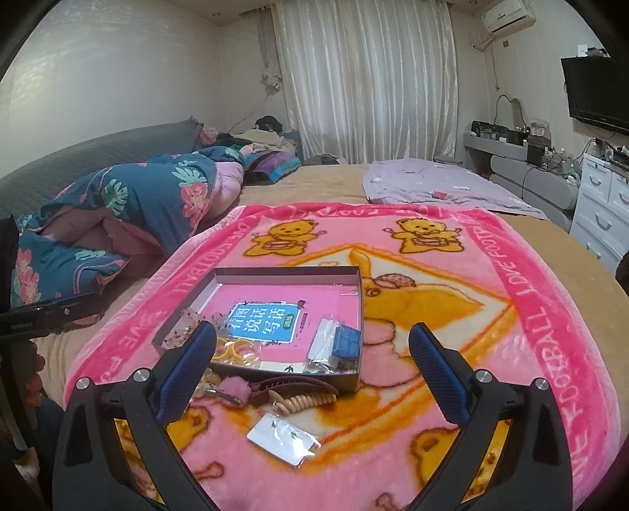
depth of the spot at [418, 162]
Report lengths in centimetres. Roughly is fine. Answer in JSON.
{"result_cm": 149}
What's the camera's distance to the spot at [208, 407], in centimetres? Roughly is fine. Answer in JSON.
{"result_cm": 24}
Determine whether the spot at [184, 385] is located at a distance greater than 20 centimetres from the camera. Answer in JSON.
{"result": false}
